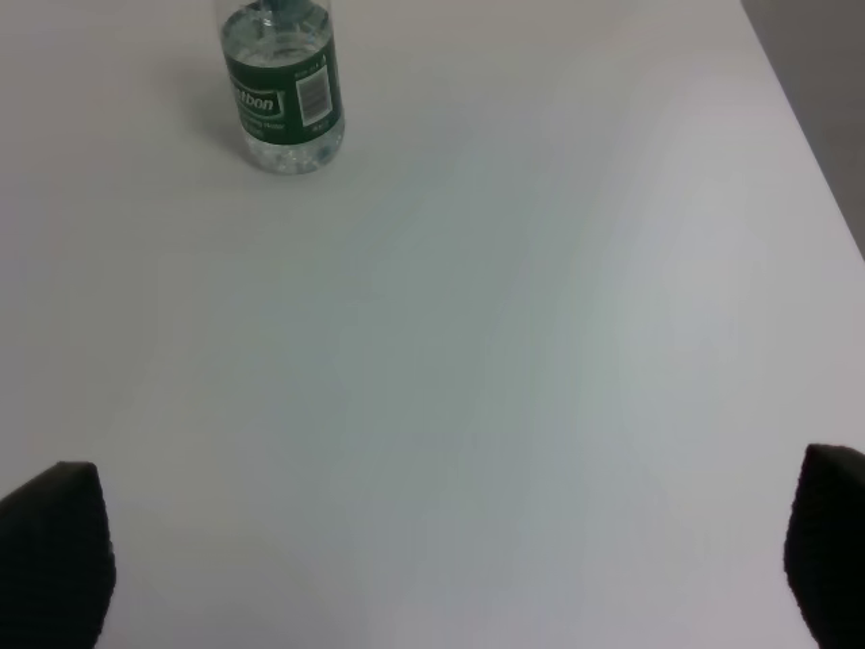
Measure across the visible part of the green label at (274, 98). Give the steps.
True size ≈ 5.7 cm
Opposite edges: (237, 105), (338, 87)
Size in the image = √((338 - 237)² + (105 - 87)²) = 103 px
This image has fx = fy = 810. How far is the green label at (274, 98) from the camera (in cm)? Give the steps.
Distance from the camera = focal length × true size / size in the image = 810 × 5.7 / 103 = 44.8 cm
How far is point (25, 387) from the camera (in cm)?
39.0
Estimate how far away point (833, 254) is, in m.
0.450
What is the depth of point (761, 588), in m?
0.339
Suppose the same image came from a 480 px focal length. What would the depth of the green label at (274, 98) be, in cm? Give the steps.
Distance from the camera = focal length × true size / size in the image = 480 × 5.7 / 103 = 26.6 cm
